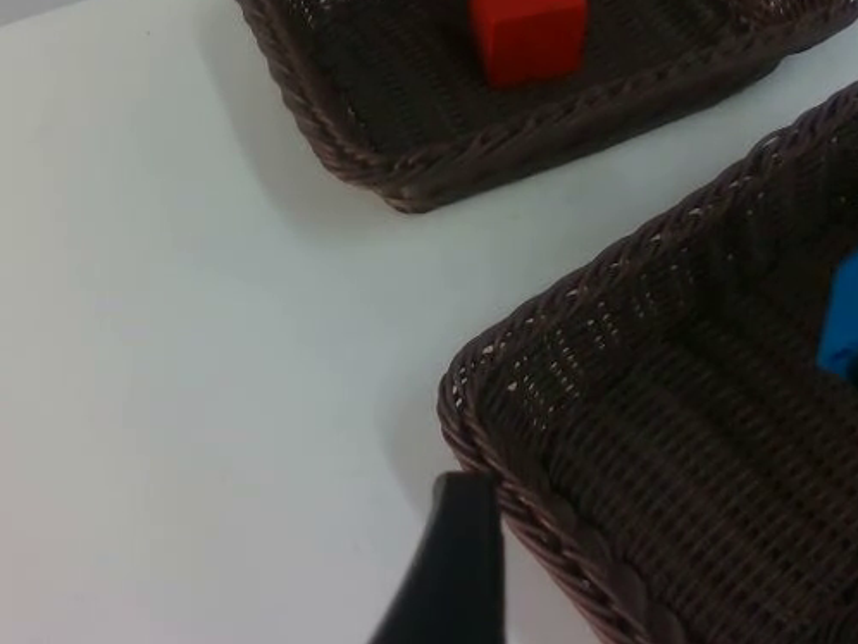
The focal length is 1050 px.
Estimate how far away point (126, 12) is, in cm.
63.5
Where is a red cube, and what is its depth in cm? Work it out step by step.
Location: (529, 7)
Edge pixels: (472, 24), (587, 0)
Apparent span = √((587 − 472)² + (24 − 0)²) = 117 px
Physical span ≈ 5.9 cm
Depth = focal length × physical span ÷ apparent span = 1050 × 5.9 ÷ 117 = 52.9 cm
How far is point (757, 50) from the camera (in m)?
0.506
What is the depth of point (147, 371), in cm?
50.0
